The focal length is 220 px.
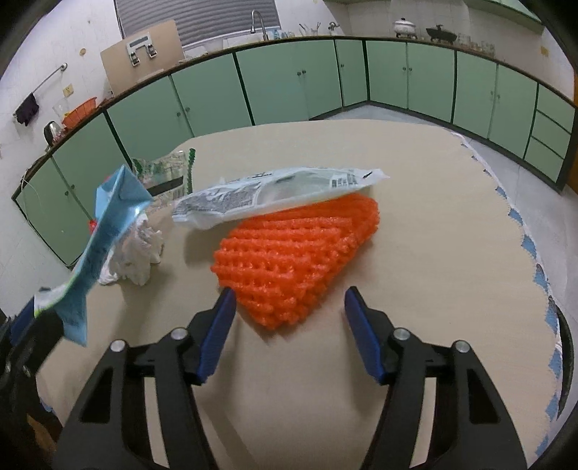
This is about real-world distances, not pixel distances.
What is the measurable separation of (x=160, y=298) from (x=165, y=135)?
129.9cm

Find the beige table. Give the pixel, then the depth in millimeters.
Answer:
(433, 270), 126 millimeters

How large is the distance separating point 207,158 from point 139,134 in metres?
1.09

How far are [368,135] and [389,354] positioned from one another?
0.28 metres

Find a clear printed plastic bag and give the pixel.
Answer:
[274,197]

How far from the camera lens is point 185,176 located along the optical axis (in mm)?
211

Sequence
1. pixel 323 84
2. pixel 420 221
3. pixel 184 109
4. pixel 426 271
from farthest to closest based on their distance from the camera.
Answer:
pixel 323 84 → pixel 184 109 → pixel 420 221 → pixel 426 271

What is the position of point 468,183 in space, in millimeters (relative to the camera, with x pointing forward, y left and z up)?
(174, -188, 56)

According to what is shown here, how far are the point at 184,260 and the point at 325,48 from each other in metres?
1.91

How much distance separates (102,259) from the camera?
95mm

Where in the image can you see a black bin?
(567, 354)

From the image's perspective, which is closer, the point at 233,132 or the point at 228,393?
the point at 228,393

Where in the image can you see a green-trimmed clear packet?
(163, 170)

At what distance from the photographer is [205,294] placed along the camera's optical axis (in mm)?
147

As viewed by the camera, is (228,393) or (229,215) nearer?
(228,393)

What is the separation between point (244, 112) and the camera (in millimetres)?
1292

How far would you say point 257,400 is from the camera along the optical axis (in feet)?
0.31

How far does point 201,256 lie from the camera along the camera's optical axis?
0.563ft

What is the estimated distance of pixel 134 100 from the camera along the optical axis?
81.9cm

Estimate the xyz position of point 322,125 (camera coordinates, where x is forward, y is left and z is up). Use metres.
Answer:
(0.321, -0.050, 0.177)

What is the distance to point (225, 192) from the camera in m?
0.14

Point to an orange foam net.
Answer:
[293,256]
